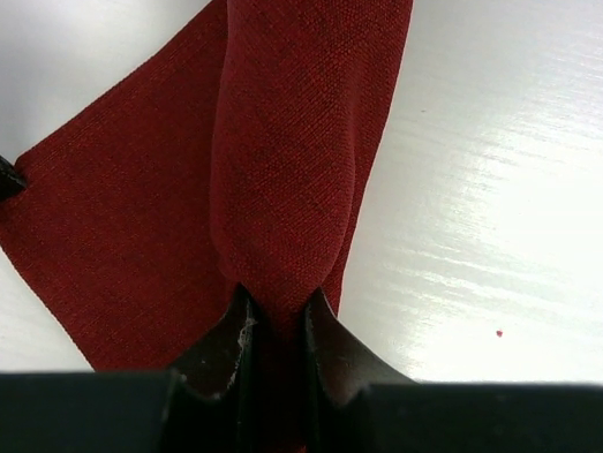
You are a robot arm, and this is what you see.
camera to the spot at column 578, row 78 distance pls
146 mm.

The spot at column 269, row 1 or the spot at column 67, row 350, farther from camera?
The spot at column 67, row 350.

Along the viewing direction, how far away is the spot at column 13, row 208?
167 mm.

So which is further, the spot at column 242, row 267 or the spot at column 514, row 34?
The spot at column 514, row 34.

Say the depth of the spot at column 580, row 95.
147 mm.

